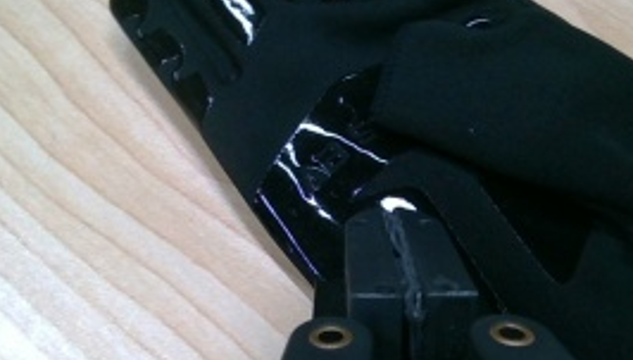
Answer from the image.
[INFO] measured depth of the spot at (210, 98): 12 cm
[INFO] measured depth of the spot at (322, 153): 11 cm
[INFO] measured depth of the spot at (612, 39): 16 cm
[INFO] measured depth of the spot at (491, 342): 6 cm
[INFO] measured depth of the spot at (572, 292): 10 cm
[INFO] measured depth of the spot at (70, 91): 15 cm
